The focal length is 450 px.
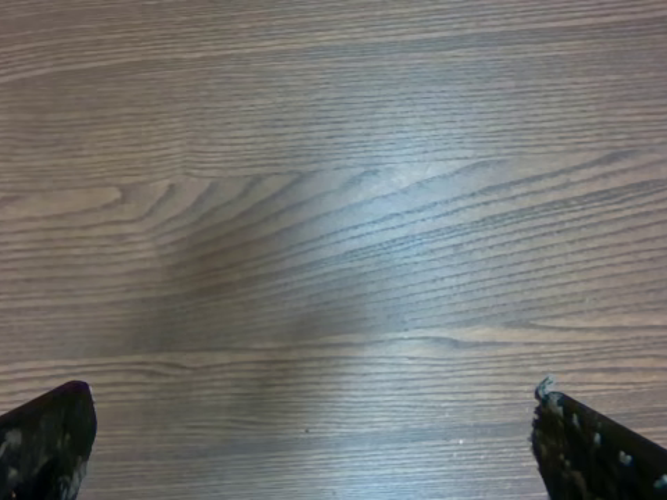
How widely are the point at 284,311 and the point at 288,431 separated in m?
0.088

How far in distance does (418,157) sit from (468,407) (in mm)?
186

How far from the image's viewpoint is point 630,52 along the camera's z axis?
13.09 inches

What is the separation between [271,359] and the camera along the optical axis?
12.90 inches

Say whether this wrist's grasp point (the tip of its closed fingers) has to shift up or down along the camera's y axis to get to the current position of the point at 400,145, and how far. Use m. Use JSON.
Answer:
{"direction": "up", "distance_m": 0.110}

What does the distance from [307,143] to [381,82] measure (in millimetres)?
69

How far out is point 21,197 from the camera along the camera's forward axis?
0.321 metres

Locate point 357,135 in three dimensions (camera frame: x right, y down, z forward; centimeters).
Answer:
(1.7, -8.3, 32.7)

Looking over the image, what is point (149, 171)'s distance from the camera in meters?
0.323

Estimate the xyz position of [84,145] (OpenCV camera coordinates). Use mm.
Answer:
(-181, -76, 322)

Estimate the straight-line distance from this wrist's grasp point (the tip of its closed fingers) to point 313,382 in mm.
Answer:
242

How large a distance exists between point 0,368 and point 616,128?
0.484 metres

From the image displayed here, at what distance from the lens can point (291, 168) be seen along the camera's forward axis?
12.85 inches

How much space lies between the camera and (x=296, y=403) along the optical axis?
0.329m

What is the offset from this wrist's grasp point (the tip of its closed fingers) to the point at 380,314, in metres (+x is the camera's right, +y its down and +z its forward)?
(0.037, 0.013, 0.234)

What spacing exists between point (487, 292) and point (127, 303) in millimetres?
262

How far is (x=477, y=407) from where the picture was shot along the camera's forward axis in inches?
13.11

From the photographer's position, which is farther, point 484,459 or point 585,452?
point 484,459

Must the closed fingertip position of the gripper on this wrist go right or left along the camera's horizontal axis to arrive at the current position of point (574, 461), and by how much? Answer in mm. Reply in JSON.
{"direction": "right", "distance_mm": 48}

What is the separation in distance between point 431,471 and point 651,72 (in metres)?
0.333

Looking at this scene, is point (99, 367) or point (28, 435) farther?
point (99, 367)

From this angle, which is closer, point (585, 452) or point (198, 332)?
point (585, 452)

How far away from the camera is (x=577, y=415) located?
8.3 centimetres

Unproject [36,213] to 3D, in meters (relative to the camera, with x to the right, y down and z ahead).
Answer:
(-0.216, -0.027, 0.321)

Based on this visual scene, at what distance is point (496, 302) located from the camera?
1.089ft
